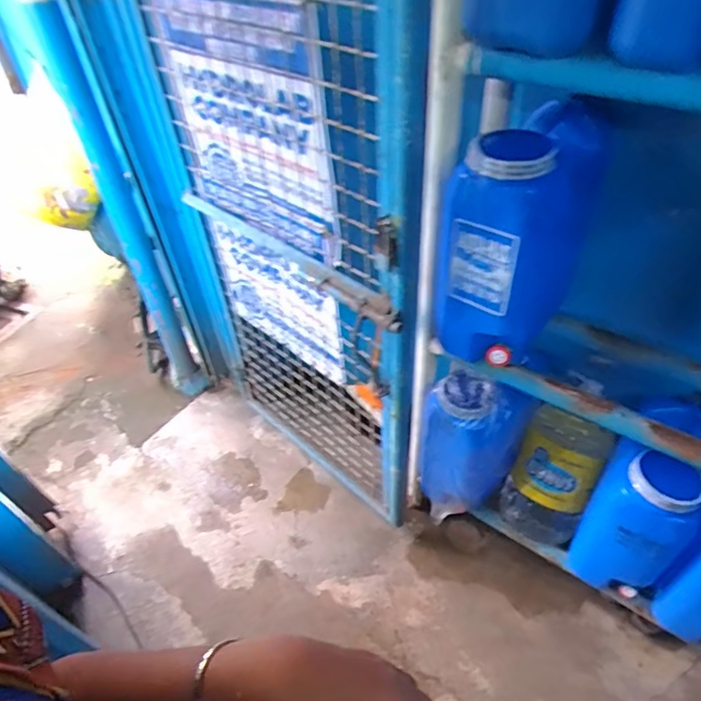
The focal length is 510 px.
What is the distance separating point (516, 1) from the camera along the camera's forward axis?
578 mm

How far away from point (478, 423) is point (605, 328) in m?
0.311

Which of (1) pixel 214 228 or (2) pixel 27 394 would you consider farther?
(2) pixel 27 394

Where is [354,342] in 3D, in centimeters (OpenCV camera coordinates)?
(0.9, -1.6, 104.6)

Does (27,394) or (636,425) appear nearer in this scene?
(636,425)

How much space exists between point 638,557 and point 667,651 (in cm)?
44.0

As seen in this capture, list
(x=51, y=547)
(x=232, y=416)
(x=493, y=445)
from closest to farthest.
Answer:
(x=493, y=445), (x=51, y=547), (x=232, y=416)

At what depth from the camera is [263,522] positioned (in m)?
1.514

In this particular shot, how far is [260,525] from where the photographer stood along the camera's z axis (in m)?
1.510

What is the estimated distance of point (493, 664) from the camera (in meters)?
1.251

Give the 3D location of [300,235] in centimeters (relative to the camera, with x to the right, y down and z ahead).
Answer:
(-9.5, -21.8, 96.7)

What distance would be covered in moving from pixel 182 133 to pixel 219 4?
319 mm

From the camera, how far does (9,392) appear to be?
1.916 meters

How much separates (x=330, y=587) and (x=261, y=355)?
0.658 metres

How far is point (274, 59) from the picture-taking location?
0.732 meters

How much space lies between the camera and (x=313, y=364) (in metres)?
1.246

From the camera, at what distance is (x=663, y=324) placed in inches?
38.07

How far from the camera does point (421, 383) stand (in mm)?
1135

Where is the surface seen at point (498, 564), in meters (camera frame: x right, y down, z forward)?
(0.403, 0.584, 1.392)

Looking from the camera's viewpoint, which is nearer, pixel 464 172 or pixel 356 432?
pixel 464 172

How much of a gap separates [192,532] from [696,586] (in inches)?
49.25

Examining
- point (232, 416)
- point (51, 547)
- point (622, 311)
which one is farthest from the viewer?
point (232, 416)

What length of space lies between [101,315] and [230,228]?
4.101ft
